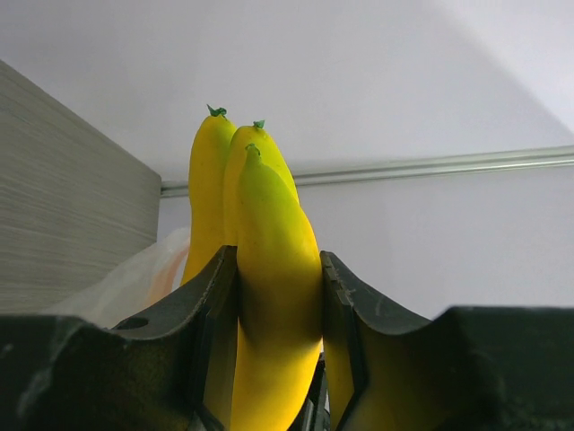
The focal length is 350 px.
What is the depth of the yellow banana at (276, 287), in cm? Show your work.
Actual size ≈ 2.6 cm
Edge pixels: (241, 287), (320, 289)
Apparent size = √((320 - 241)² + (289 - 287)²) = 79 px
Depth = focal length · actual size / apparent size = 350 · 2.6 / 79 = 11.5 cm
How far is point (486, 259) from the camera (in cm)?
69.8
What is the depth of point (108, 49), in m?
0.42
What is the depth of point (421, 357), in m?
0.04
